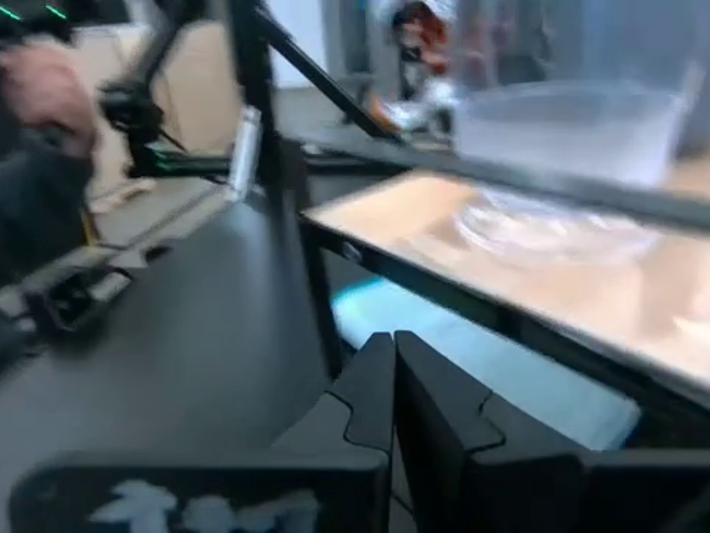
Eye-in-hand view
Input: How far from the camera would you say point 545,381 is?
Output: 28.6 cm or so.
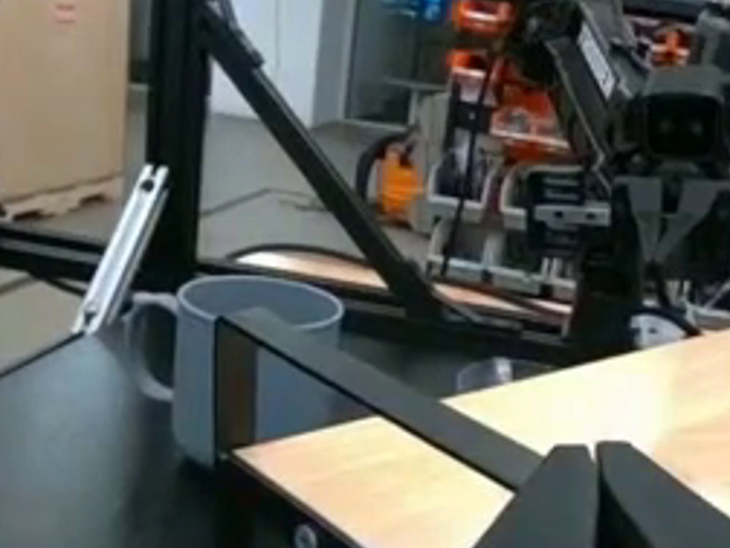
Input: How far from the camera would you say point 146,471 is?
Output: 50.6 cm or so.
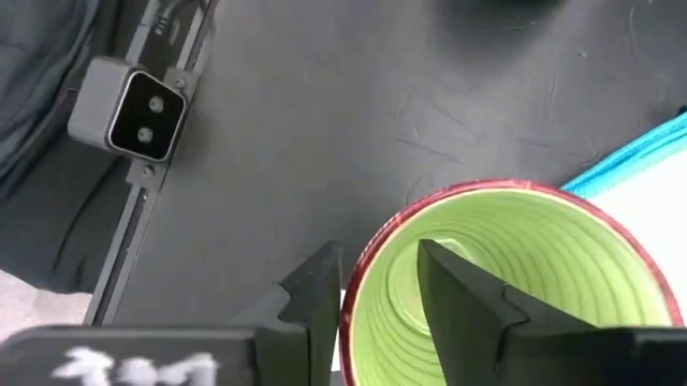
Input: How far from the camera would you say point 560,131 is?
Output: 19.1 cm or so.
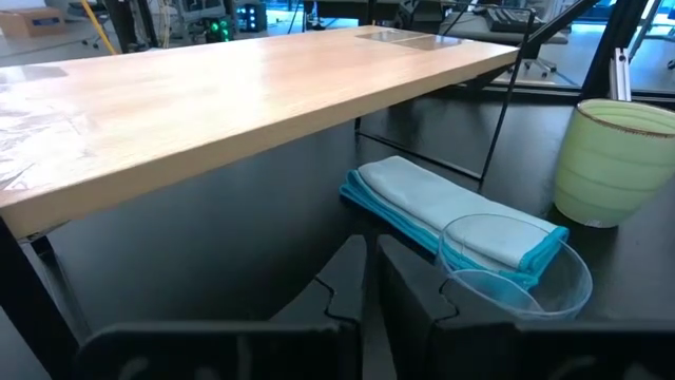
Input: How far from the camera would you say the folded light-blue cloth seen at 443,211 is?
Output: 32.7 cm or so.
